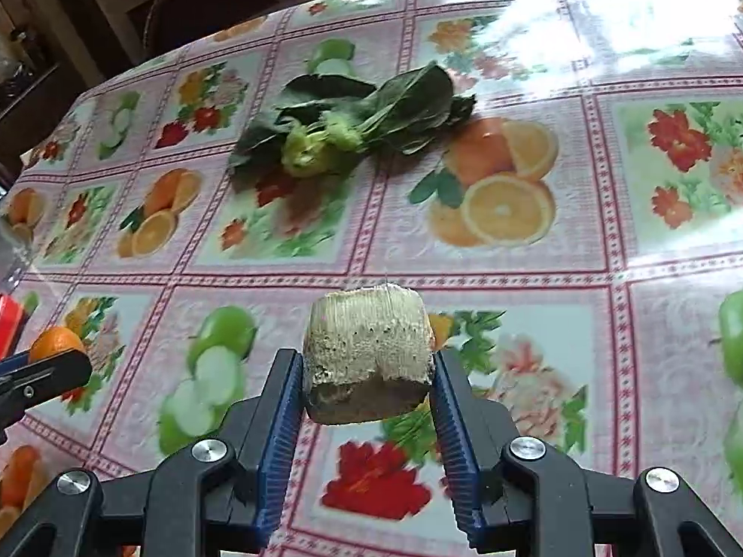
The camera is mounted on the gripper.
In image pixels, stepping by dx = x of the orange at column 508, row 211 minus x of the pale beige chunk moves you which way, left or right? Format: JSON
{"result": "right"}

If the orange at column 508, row 211 were picked up and set down right beside the pale beige chunk, would it have moved mostly away from the camera or toward the camera? Format: JSON
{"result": "toward the camera"}

Turn this photo 90° to the right: does the orange at column 508, row 211 end up above or below the pale beige chunk? Format: JSON
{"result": "below"}

With y measured upward from the image's bottom edge, which of the orange at column 508, row 211 or the pale beige chunk comes first when sorting by y ascending? Format: JSON
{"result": "the pale beige chunk"}

If objects in the photo were listed from top to bottom, which of the pale beige chunk or the orange at column 508, row 211 would come later? Format: JSON
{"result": "the pale beige chunk"}

